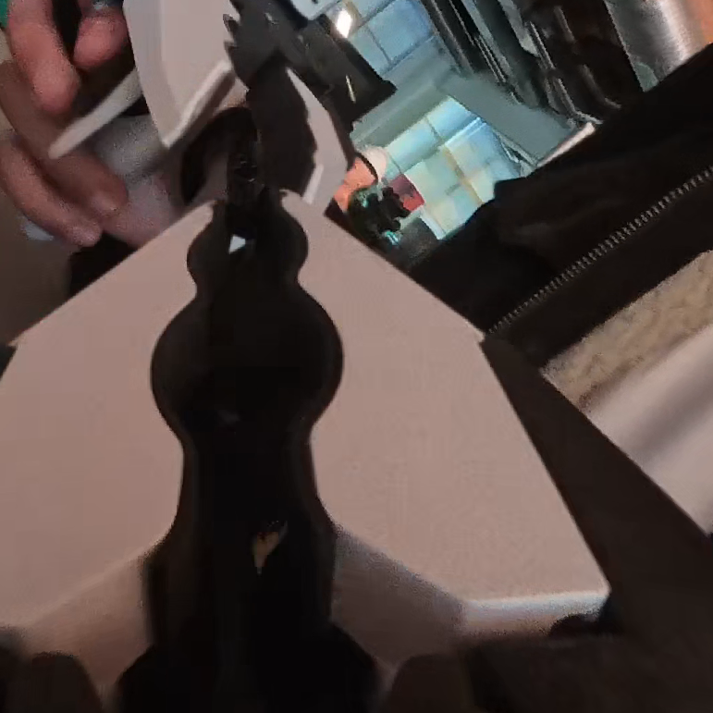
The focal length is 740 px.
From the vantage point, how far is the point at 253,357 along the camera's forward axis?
309mm

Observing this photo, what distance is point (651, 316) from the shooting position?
284 mm

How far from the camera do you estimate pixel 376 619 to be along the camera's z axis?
74 millimetres

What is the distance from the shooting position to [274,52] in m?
0.232

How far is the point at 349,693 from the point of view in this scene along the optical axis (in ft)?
0.958

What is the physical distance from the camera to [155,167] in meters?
0.242

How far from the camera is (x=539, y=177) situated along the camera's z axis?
15.69 inches
